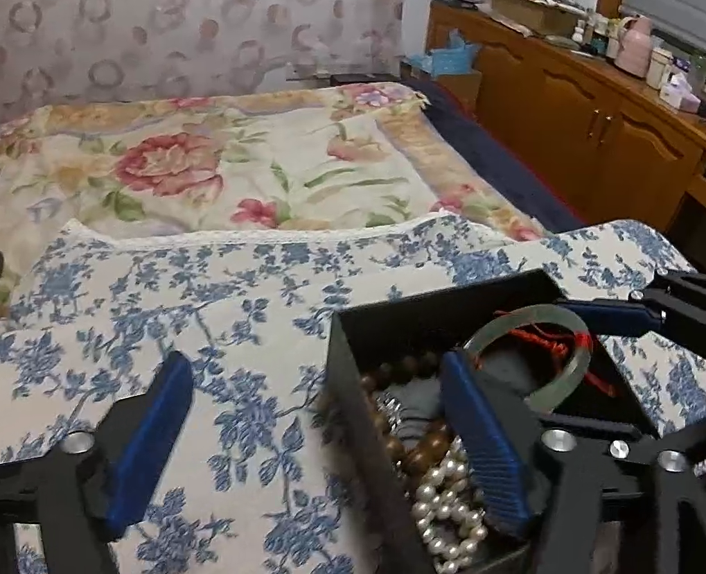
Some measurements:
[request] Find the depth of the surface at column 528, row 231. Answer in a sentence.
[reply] The surface at column 528, row 231 is at a depth of 819 mm.
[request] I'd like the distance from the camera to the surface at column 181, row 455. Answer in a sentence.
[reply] In camera coordinates, the surface at column 181, row 455 has a depth of 188 mm.
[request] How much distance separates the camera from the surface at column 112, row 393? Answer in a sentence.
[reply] Measured from the camera, the surface at column 112, row 393 is 203 mm away.
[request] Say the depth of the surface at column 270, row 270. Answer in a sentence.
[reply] The range from the camera to the surface at column 270, row 270 is 653 mm.
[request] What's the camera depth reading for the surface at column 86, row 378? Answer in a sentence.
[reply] In this image, the depth of the surface at column 86, row 378 is roughly 207 mm.
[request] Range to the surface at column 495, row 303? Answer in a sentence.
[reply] The image puts the surface at column 495, row 303 at a depth of 227 mm.
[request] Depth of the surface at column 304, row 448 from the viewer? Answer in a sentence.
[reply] As far as I can tell, the surface at column 304, row 448 is 202 mm from the camera.
